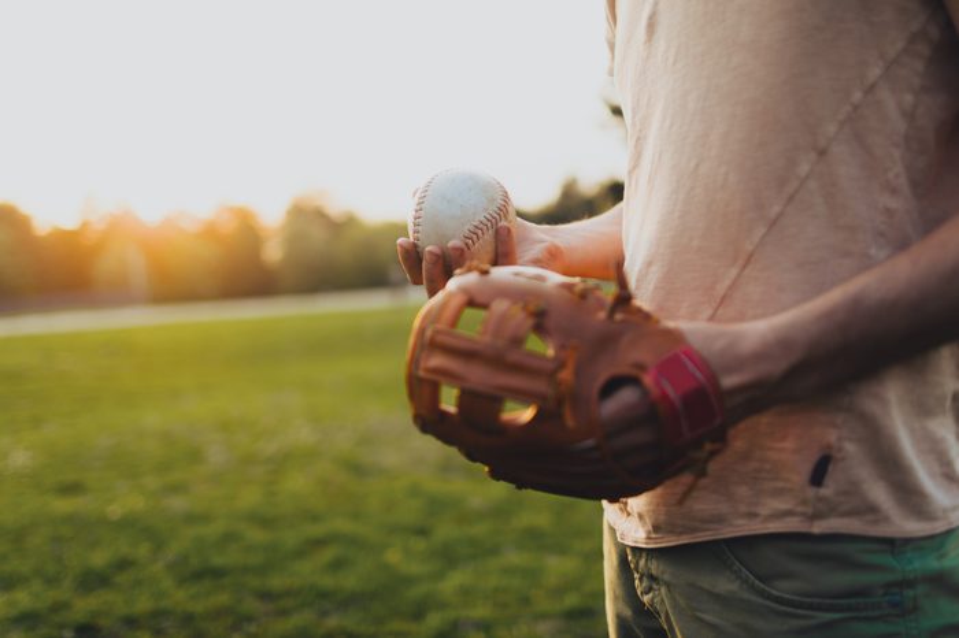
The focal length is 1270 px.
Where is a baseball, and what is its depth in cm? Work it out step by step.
Position in the image: (461, 212)
Endpoints: (410, 215), (515, 211)
Apparent span = √((515 - 410)² + (215 - 211)²) = 105 px
True span ≈ 8.5 cm
Distance = focal length · true span / apparent span = 1270 · 8.5 / 105 = 102.8 cm
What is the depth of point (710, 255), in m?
0.785
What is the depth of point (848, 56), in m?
0.747
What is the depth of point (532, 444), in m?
0.756
